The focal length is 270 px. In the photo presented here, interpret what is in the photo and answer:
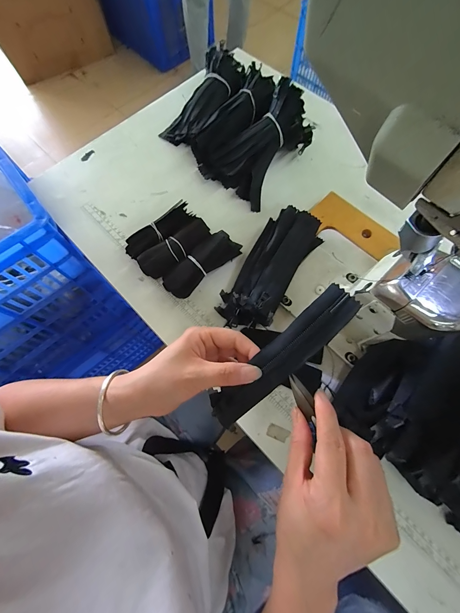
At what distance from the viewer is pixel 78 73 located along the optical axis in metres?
1.911

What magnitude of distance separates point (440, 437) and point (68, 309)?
683 millimetres

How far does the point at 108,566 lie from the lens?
0.656 feet

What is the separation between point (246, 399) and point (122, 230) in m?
0.359

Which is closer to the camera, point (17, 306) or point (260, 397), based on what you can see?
point (260, 397)

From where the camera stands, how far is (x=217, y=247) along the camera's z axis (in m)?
0.392

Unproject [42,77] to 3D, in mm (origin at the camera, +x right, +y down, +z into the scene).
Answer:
(-1307, -1601, 1865)

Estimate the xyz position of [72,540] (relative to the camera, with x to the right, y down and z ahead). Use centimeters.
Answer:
(-11.4, 16.9, 19.3)

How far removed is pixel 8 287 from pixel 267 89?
56.7 centimetres

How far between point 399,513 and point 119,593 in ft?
0.968

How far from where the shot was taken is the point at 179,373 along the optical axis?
0.241m

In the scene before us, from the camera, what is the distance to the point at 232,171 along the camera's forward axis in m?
0.434

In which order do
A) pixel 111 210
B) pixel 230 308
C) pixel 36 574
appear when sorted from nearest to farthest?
pixel 36 574 < pixel 230 308 < pixel 111 210

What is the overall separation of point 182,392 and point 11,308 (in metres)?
0.462

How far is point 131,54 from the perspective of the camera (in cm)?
194.5

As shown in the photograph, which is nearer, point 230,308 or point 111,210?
point 230,308

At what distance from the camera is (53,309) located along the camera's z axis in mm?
583

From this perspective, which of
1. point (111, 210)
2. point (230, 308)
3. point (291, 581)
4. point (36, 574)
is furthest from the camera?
point (111, 210)

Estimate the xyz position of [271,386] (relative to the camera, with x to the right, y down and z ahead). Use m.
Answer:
(0.038, 0.073, 0.244)

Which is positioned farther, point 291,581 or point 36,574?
point 291,581

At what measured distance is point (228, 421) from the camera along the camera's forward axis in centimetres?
25.9

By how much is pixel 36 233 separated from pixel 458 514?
651 mm

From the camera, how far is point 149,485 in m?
0.327
